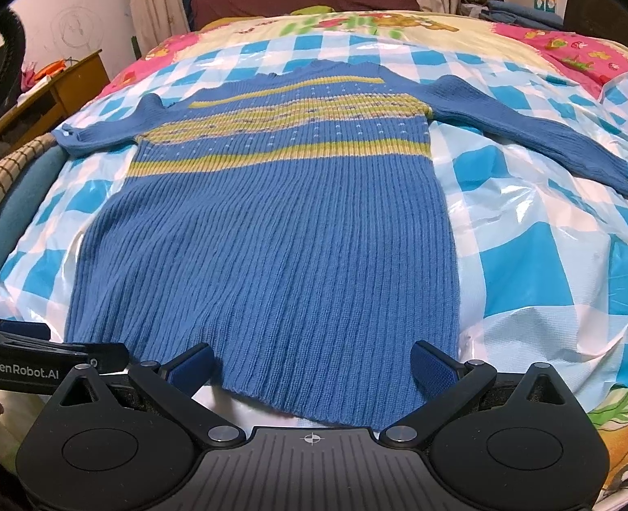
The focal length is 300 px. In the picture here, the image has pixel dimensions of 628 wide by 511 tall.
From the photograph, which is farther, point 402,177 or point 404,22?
point 404,22

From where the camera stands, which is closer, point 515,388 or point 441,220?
point 515,388

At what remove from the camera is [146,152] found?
304mm

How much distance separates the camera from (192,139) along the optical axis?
310 mm

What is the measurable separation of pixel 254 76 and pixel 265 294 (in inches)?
15.95

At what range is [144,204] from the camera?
25.4 centimetres

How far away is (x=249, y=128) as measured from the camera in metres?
0.309

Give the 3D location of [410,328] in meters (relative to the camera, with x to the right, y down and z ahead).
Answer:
(0.052, 0.039, 0.153)

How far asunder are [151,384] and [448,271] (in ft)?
0.521

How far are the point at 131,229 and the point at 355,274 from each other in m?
0.202

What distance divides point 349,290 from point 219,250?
0.307ft

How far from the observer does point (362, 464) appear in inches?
1.81

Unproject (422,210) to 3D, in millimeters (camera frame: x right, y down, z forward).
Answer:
(75, -32, 200)

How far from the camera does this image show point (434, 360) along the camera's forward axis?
0.105 metres

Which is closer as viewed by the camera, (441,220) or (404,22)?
(441,220)

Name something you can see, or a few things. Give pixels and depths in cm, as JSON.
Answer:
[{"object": "whole sweater", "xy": [272, 243], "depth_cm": 19.7}]

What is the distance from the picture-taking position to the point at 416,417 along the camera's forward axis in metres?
0.060

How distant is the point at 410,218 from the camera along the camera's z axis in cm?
19.7
